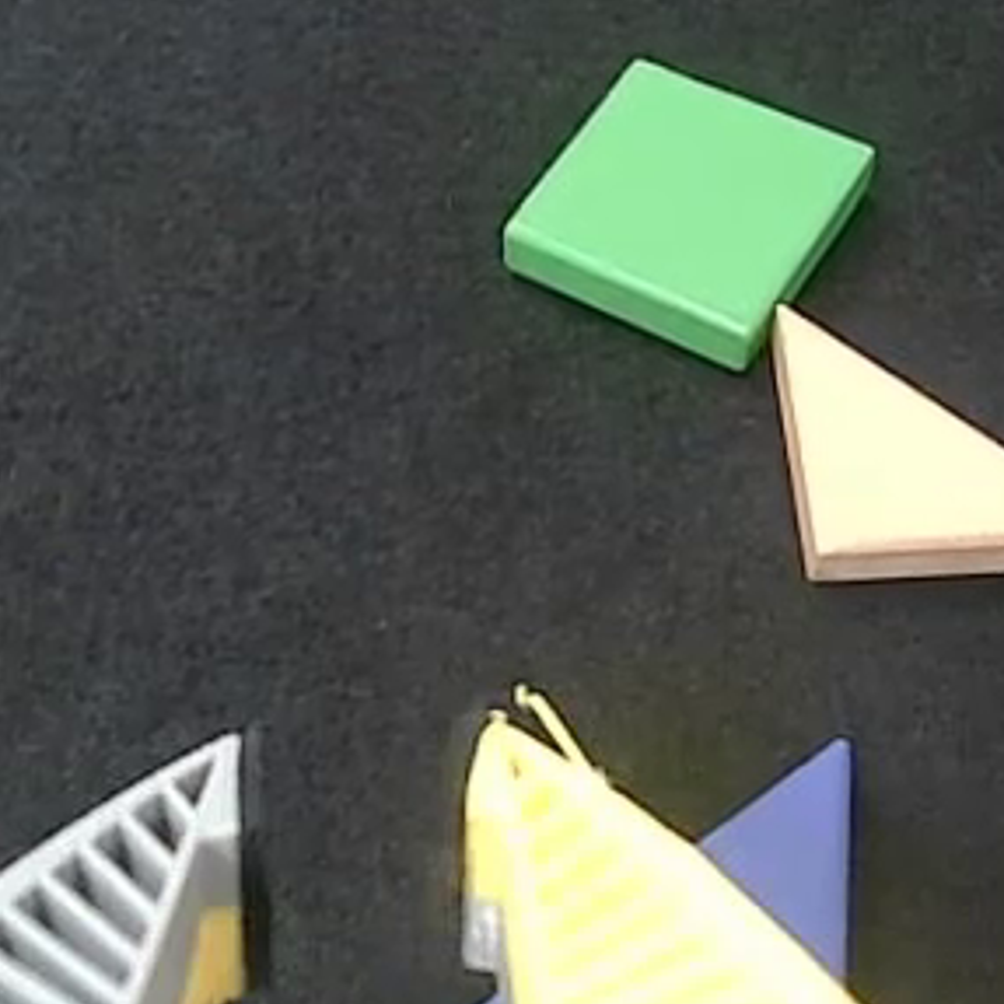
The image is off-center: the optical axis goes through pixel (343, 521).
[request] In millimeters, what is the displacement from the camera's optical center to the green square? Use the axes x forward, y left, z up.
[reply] [203, -45, 41]
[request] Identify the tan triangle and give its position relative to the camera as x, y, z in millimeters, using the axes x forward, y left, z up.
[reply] [180, -63, 4]
